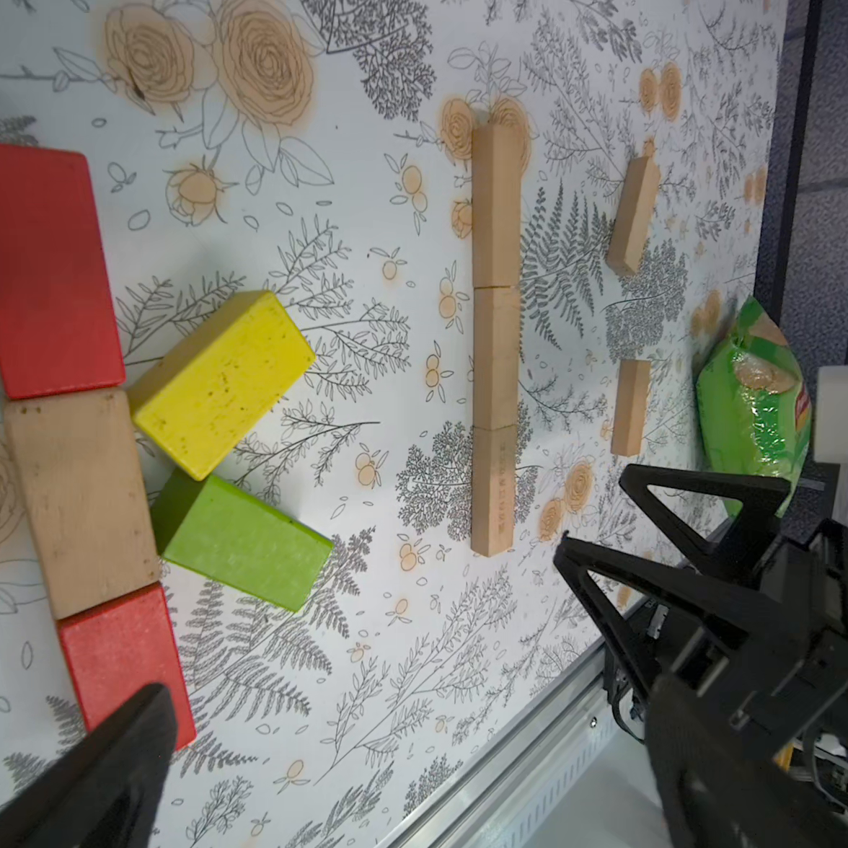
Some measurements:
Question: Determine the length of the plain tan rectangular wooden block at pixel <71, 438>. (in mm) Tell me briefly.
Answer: 58 mm or so.

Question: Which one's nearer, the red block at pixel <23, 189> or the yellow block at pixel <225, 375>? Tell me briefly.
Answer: The red block, I think.

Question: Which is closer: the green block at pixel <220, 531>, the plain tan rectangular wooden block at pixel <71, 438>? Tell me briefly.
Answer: The closer one is the plain tan rectangular wooden block.

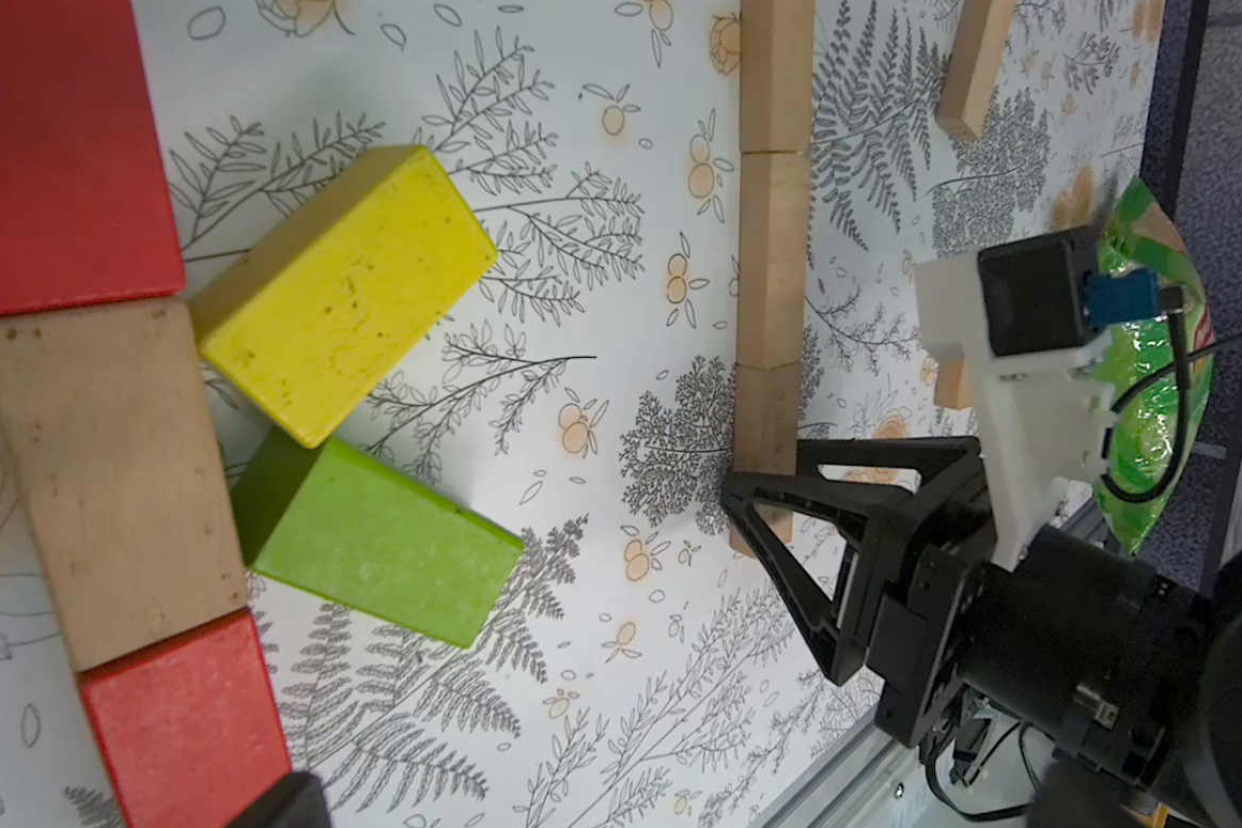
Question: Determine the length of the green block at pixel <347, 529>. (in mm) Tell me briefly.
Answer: 64 mm or so.

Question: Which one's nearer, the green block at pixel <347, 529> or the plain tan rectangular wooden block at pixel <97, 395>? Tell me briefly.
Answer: The plain tan rectangular wooden block, I think.

